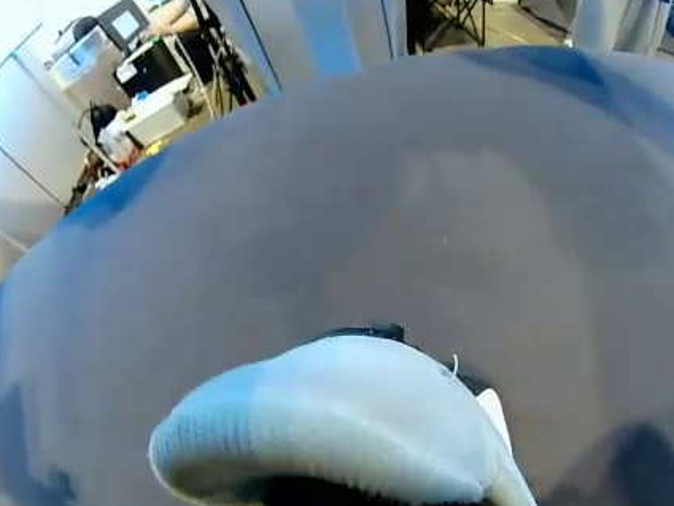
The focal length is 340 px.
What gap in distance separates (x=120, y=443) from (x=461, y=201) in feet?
0.854

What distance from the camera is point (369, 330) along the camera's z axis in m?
0.152

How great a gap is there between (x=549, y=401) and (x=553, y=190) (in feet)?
0.403

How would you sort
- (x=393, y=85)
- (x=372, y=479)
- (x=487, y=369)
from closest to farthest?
(x=372, y=479), (x=487, y=369), (x=393, y=85)

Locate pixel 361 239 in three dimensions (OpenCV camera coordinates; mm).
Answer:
(13, -7, 182)

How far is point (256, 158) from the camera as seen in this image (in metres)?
0.244

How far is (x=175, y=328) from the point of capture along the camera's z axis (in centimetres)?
18.7

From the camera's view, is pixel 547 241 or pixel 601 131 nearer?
pixel 547 241

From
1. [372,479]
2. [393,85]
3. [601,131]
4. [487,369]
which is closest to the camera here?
[372,479]

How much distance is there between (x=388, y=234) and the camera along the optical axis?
7.08 inches

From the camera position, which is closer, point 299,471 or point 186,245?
point 299,471

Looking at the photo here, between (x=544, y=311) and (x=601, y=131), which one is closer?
(x=544, y=311)

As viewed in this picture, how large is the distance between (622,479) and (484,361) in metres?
0.096

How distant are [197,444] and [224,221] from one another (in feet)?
0.581

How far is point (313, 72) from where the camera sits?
556 mm

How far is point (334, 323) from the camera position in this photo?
0.532 feet

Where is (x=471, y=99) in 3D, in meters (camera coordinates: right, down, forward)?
(0.098, -0.122, 0.225)

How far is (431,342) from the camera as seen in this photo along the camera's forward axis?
145 millimetres

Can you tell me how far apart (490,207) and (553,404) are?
0.110 metres

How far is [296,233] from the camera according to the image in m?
0.197

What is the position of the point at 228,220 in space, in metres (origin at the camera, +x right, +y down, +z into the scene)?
(-0.073, -0.023, 0.218)

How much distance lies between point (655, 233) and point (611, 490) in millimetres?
153

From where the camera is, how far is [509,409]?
0.120 metres
